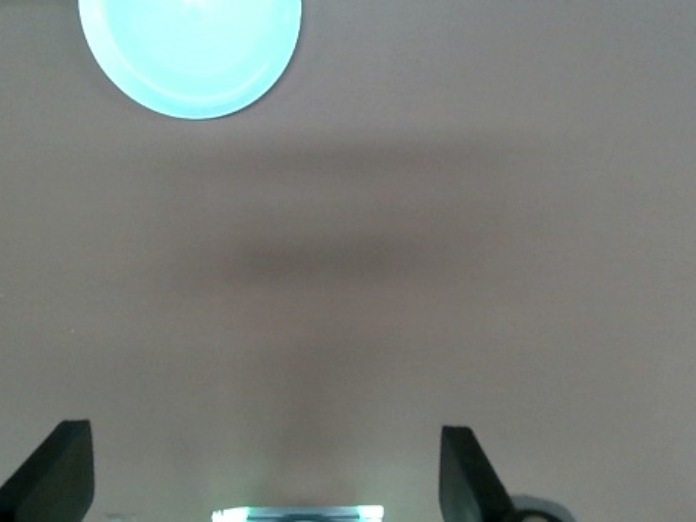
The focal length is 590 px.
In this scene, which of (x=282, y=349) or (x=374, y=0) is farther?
(x=282, y=349)

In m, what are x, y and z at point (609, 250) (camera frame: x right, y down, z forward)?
(0.259, -0.011, 0.604)

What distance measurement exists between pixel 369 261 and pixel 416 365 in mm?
130

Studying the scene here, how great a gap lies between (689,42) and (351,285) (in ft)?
1.244

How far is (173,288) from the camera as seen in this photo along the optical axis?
58.7 centimetres

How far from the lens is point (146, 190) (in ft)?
1.797

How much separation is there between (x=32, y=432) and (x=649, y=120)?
27.82 inches

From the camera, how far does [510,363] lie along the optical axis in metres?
0.645

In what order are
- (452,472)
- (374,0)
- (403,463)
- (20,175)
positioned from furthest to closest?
(403,463), (20,175), (374,0), (452,472)

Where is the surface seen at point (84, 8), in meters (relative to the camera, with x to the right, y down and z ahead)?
(-0.223, -0.214, 0.475)

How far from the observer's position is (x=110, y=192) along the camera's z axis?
1.791ft

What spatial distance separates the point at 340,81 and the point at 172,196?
0.191 m

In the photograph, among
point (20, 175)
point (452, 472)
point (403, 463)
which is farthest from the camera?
point (403, 463)

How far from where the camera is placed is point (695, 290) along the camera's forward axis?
627 millimetres

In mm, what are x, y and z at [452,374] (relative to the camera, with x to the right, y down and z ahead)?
(109, 120, 645)

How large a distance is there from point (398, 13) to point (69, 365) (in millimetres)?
480

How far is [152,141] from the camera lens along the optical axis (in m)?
0.532

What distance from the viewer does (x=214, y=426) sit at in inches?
25.58

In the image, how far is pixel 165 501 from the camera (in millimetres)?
683

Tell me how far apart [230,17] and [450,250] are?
0.300m

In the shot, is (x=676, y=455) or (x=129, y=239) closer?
(x=129, y=239)

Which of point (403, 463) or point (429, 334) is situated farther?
point (403, 463)

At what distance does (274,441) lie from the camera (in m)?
0.662
